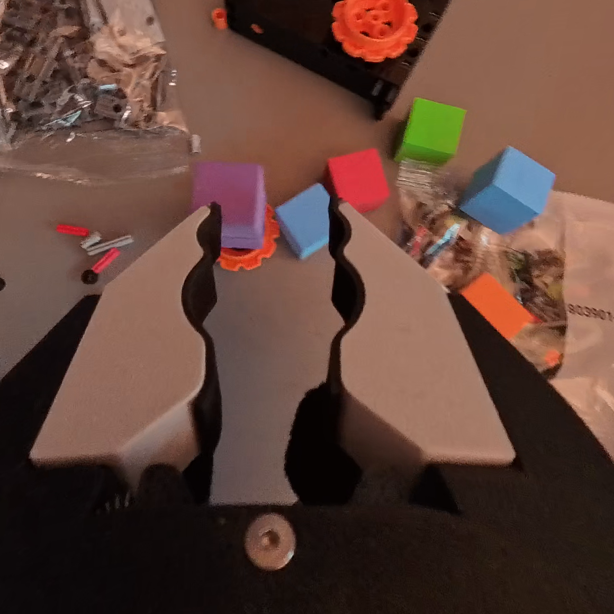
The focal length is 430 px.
Taking 0.3 metres as the threshold, is point (608, 367) beyond it from the camera?
(A) No
(B) Yes
Answer:
A
Can you tell if point (308, 391) is more than 0.16 metres away from the camera?
(A) No
(B) Yes
Answer:
B
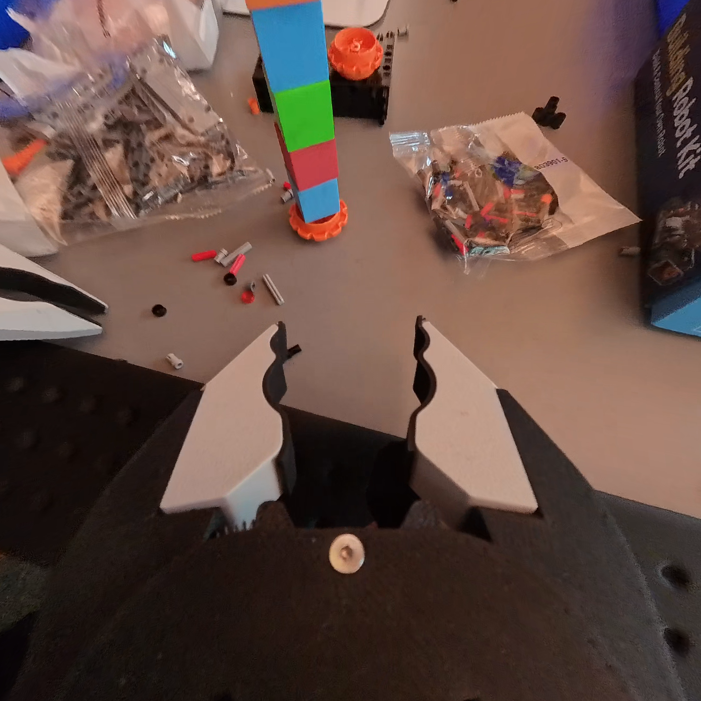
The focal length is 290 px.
Taking 0.1 metres as the threshold, is the grey table located at (379, 303) beyond it from the camera?
(A) No
(B) Yes
Answer:
B
Can you tell if point (640, 201) is more than 0.5 metres away from the camera?
(A) No
(B) Yes
Answer:
A
